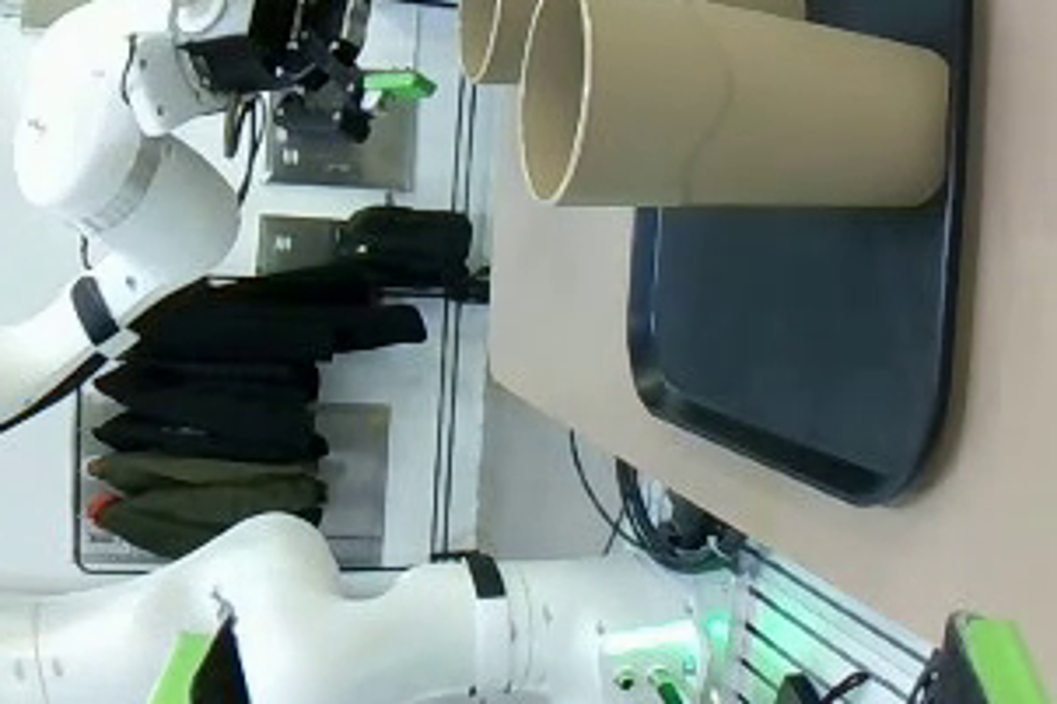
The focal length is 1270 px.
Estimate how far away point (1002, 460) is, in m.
0.447
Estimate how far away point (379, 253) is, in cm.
409.8
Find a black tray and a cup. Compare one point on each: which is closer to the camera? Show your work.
Black tray: at (789, 327), depth ≈ 61.4 cm
Cup: at (666, 99), depth ≈ 43.2 cm
Compare the depths: 43.2 < 61.4
Closer to the camera: cup
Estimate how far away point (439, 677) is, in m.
0.967
